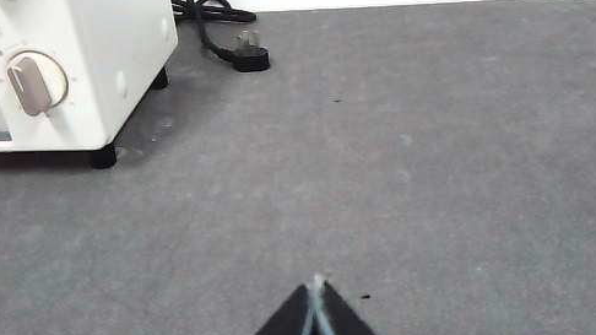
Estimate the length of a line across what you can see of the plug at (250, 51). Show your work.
Real span ≈ 3.9 cm
Opposite edges: (231, 51), (267, 51)
Span in pixels = 267 - 231 = 36 px
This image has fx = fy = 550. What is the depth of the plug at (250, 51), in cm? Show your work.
Depth = focal length · real span / span in pixels = 550 · 3.9 / 36 = 59.6 cm
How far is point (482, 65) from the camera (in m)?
0.555
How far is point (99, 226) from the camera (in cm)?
35.0
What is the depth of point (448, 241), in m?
0.329
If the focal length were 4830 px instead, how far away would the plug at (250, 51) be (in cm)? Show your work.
Depth = focal length · real span / span in pixels = 4830 · 3.9 / 36 = 523.2 cm
